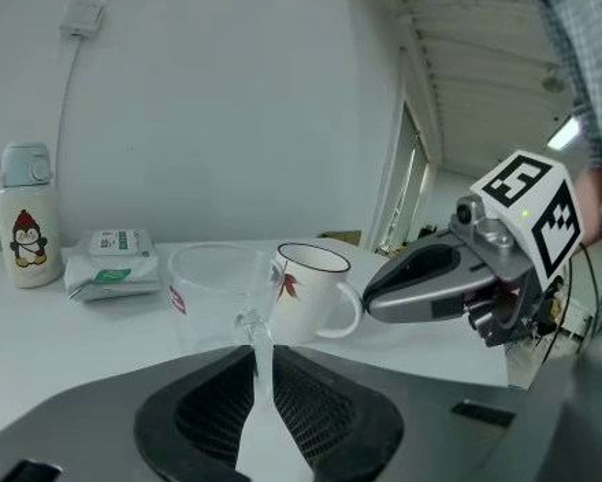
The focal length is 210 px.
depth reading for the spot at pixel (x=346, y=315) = 11 in
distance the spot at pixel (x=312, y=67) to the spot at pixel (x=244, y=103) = 16 in
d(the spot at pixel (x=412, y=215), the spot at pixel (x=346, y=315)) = 182 in
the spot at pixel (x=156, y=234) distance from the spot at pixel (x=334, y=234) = 39 in
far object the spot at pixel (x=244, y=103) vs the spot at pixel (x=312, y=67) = the spot at pixel (x=312, y=67)
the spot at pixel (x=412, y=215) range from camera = 167 in
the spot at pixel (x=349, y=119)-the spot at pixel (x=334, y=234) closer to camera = the spot at pixel (x=349, y=119)
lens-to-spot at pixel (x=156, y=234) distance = 18 in
